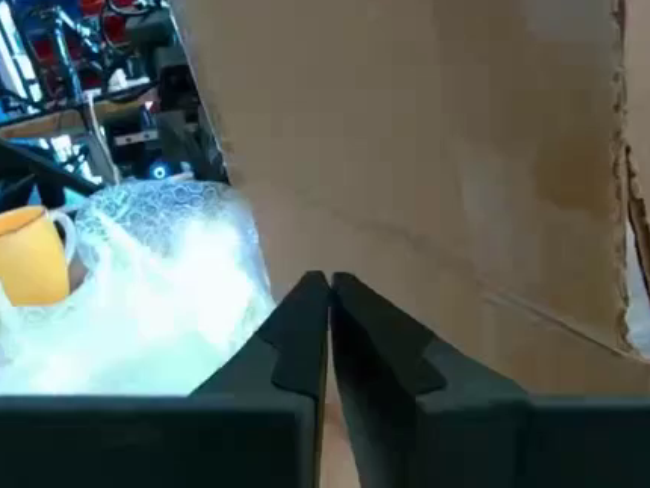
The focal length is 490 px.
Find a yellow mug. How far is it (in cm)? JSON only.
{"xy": [14, 251], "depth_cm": 44.5}
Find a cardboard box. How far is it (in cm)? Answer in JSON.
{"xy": [424, 100], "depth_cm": 10.8}
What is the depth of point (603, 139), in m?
0.07
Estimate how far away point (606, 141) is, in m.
0.07
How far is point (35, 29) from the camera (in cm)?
266.9
